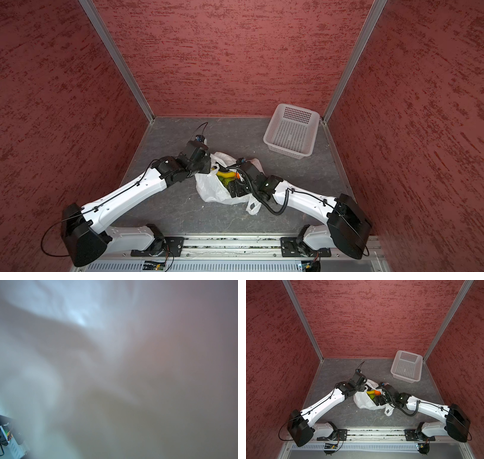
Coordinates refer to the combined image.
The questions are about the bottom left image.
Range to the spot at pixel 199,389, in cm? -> Looks like 16.3 cm.
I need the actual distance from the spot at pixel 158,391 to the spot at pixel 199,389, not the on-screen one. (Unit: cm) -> roughly 5.8 cm
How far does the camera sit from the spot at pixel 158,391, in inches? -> That's 7.1 in.
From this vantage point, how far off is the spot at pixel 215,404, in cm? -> Depth: 15.6 cm.
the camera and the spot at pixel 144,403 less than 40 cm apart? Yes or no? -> yes
